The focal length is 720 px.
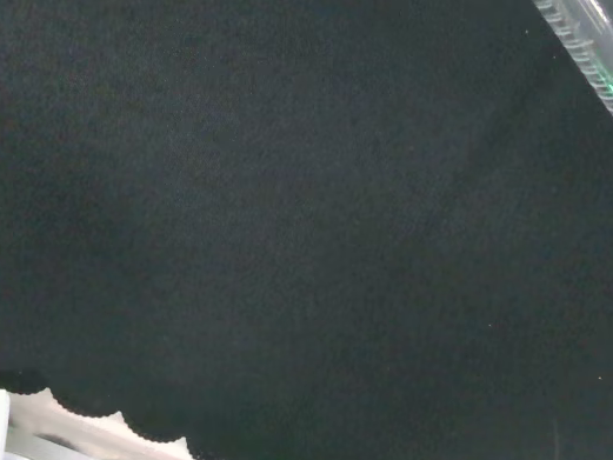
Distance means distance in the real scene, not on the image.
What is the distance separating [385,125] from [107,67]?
0.390 feet

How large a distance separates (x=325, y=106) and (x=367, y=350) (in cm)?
13.0

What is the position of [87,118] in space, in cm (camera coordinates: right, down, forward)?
(-9.2, -4.7, 30.5)

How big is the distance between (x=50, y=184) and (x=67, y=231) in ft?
0.077

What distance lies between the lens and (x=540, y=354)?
0.372 metres

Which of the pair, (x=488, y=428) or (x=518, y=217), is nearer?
(x=518, y=217)

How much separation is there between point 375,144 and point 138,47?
0.354ft

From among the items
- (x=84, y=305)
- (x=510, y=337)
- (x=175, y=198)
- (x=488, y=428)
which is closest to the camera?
(x=175, y=198)

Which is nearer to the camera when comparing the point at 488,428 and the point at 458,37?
the point at 458,37

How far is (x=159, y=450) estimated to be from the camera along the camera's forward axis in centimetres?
38.4

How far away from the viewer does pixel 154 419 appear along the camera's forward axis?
1.232ft

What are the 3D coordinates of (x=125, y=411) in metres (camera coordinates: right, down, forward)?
(-0.093, 0.093, 0.372)

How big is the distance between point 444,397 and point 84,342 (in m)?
0.186

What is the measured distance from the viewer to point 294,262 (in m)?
0.341

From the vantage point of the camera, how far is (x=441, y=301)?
35.5 cm

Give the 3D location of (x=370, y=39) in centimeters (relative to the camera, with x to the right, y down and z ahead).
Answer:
(2.6, -7.9, 29.7)

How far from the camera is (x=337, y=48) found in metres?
0.298

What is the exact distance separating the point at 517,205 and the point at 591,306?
2.84 inches

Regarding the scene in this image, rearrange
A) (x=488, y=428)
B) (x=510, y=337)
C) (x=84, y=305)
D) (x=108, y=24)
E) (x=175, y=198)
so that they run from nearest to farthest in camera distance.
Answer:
(x=108, y=24) < (x=175, y=198) < (x=84, y=305) < (x=510, y=337) < (x=488, y=428)

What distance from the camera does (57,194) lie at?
12.57 inches

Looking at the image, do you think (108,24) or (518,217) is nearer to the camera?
(108,24)

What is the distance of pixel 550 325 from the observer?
14.35 inches

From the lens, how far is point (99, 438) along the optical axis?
0.378 m
